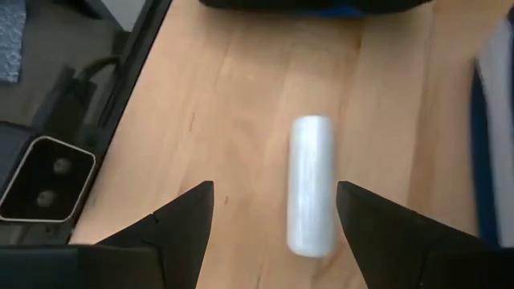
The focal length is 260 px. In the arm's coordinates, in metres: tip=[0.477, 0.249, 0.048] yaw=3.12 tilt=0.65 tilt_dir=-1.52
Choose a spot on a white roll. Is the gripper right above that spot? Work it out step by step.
White roll: pixel (311, 184)
Spot straight below the gripper: (277, 199)
Gap right in the image ~ 0.018 m
Gap up in the image ~ 0.006 m
Image right, in the arm's axes = (cos(yaw), sin(yaw)) = (cos(3.12), sin(3.12)) = (-1.000, 0.022)
Image up, in the arm's axes = (-sin(yaw), cos(yaw)) = (-0.022, -1.000)
Move = gap right * image right + gap up * image up = 0.018 * (-1.000, 0.022) + 0.006 * (-0.022, -1.000) = (-0.018, -0.006) m
New position = tip + move = (0.477, 0.249) + (-0.018, -0.006) = (0.459, 0.243) m
Distance to move = sqrt((-0.018)**2 + (-0.006)**2) = 0.019 m
Lined up (within 0.02 m)? 0.019 < 0.02, so yes
